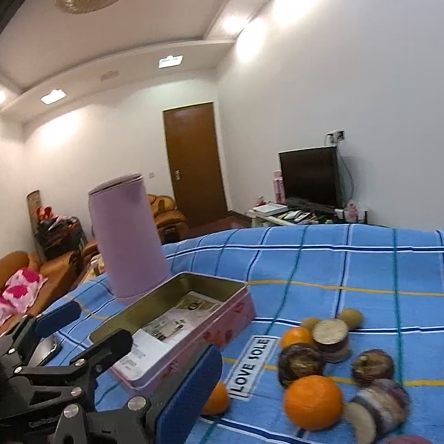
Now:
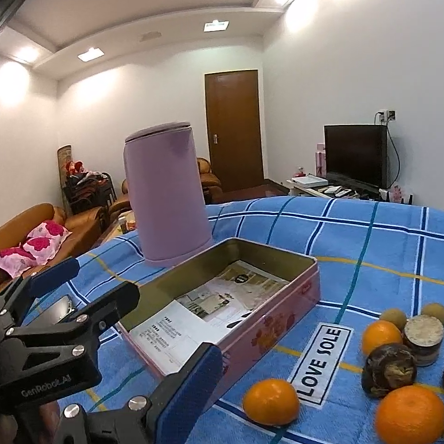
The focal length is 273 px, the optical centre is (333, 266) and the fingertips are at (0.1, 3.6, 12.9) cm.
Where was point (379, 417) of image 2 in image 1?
[286, 401]
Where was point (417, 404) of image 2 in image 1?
[312, 388]
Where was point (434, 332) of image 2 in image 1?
[337, 331]
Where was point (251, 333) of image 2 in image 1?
[192, 347]
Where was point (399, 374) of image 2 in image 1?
[301, 367]
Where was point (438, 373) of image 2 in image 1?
[349, 367]
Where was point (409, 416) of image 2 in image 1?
[305, 398]
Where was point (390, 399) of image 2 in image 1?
[293, 386]
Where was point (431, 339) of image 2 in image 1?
[335, 337]
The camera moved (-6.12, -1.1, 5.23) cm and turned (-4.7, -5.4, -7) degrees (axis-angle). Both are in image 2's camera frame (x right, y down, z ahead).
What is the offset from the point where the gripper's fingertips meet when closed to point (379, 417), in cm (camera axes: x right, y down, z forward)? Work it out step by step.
In image 1: (286, 401)
Lens distortion: too large to triangulate
Depth ≈ 15.6 cm
Right of the camera ≈ 3.1 cm
Down from the camera ≈ 9.8 cm
Offset = (right, down, depth) - fingertips = (3.1, 9.8, 15.6) - (0.1, 3.6, 12.9) = (3.0, 6.2, 2.7) cm
Between the fingers? no
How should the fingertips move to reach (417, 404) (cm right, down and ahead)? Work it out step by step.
In image 1: (312, 388)
Lens distortion: too large to triangulate
Depth ≈ 15.1 cm
Right of the camera ≈ 5.4 cm
Down from the camera ≈ 8.7 cm
Offset = (right, down, depth) - fingertips = (5.4, 8.7, 15.1) - (0.1, 3.6, 12.9) = (5.3, 5.1, 2.2) cm
Between the fingers? no
